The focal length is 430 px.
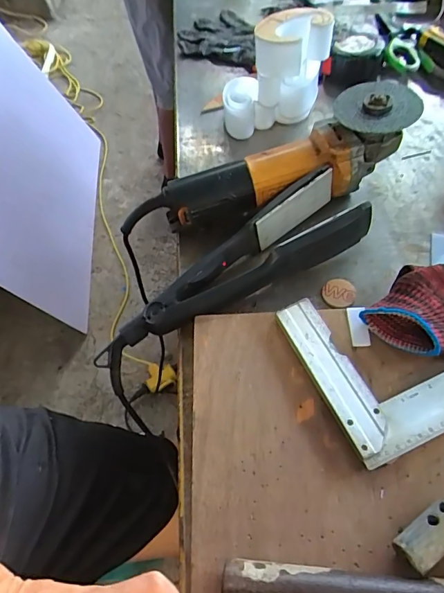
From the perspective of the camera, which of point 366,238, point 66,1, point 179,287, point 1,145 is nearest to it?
point 179,287

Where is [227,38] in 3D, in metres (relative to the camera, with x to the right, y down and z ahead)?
(0.010, -0.427, 0.715)

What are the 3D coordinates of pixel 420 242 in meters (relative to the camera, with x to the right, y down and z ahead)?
(0.216, -0.058, 0.468)

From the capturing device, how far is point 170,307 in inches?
16.57

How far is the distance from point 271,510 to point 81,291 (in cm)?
119.8

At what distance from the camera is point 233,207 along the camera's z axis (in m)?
0.485

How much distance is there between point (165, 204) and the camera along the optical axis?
1.576 feet

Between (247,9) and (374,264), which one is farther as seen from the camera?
(247,9)

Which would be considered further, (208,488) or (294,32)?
(294,32)

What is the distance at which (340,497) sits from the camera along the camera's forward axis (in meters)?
0.326

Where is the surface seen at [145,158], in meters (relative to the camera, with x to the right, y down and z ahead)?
(-0.293, -0.529, 1.654)

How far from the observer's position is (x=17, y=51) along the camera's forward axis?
1351 millimetres

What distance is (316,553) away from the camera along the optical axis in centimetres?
30.8

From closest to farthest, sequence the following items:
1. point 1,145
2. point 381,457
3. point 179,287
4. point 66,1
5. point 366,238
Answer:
point 381,457 < point 179,287 < point 366,238 < point 1,145 < point 66,1

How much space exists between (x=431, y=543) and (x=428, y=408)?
0.099 meters

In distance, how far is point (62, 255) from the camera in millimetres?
1420

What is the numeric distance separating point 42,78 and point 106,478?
1446mm

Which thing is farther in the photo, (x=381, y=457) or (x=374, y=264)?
(x=374, y=264)

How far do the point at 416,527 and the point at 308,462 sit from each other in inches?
3.28

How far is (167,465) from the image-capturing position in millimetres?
460

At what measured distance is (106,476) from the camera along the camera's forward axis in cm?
44.8

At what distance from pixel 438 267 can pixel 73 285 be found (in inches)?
47.14

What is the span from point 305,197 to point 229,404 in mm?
227
